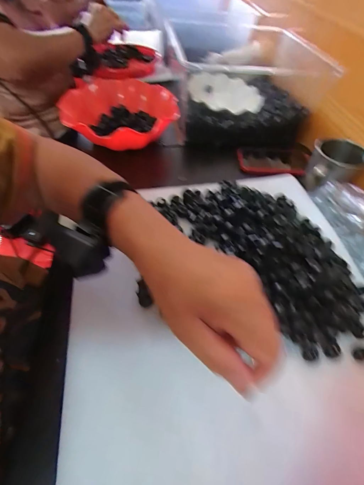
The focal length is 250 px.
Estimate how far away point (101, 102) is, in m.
0.480
